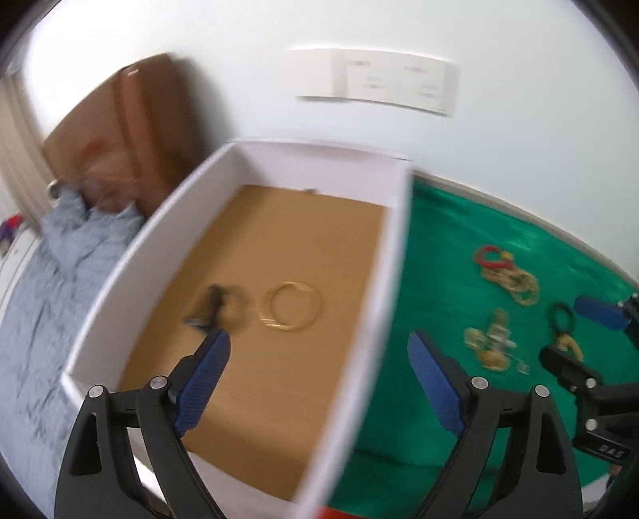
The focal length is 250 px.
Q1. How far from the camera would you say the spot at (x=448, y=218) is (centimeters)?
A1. The camera is 38.6 centimeters from the spot at (x=448, y=218).

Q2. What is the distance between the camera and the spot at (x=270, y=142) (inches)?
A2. Around 14.8 inches.

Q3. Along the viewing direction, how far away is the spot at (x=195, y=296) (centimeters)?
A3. Roughly 32.1 centimeters.

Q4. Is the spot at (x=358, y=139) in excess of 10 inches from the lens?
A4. yes

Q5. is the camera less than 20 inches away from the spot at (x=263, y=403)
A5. yes

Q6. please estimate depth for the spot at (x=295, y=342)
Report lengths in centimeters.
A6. 27.9 centimeters.

